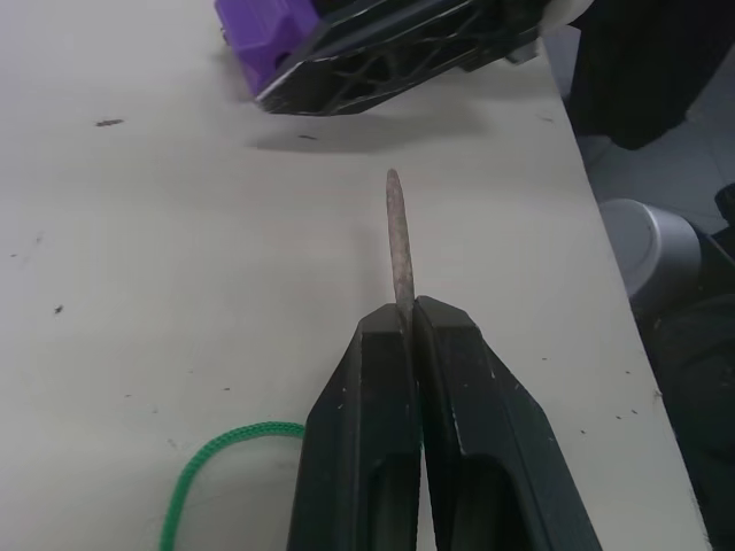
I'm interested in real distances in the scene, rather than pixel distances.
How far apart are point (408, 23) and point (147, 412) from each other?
115mm

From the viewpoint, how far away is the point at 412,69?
13.0 cm

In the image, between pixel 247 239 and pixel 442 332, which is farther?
pixel 247 239

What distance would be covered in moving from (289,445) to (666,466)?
9.1cm

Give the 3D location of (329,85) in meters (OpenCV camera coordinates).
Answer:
(-0.011, -0.053, 0.128)

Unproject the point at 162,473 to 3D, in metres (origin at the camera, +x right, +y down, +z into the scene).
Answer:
(-0.043, 0.042, 0.093)

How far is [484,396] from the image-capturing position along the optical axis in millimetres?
65

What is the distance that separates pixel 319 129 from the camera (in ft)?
0.50

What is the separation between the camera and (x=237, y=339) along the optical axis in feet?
0.36

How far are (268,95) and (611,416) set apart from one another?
0.13m

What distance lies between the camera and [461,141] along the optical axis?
0.16 meters

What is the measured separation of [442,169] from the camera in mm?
152

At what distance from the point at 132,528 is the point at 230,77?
14.1cm

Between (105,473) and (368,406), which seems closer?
(368,406)

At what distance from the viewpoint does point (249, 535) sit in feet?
0.29

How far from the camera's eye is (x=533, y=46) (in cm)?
14.5

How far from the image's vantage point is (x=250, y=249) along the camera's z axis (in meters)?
0.12

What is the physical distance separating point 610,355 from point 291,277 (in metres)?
0.09

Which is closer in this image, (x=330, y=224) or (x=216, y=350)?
(x=216, y=350)

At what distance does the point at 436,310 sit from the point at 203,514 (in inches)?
2.47

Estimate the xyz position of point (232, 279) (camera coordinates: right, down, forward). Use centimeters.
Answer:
(-3.5, 0.2, 11.8)

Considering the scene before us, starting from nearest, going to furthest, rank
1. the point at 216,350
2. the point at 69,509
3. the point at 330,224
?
the point at 69,509 < the point at 216,350 < the point at 330,224

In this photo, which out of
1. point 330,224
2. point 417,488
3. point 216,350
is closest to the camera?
point 417,488
